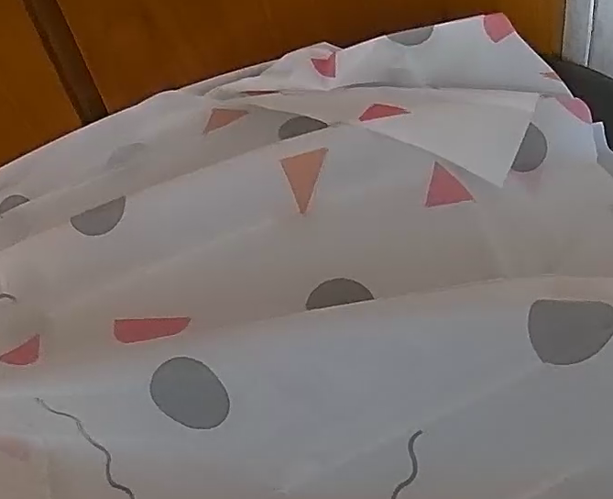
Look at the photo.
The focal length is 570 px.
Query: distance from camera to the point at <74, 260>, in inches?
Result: 10.8 in from the camera.
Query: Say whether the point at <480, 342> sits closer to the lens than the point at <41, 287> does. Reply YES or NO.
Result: YES
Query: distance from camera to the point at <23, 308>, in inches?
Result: I'd estimate 10.7 in.
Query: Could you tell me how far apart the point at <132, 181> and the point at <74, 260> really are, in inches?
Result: That's roughly 3.1 in.
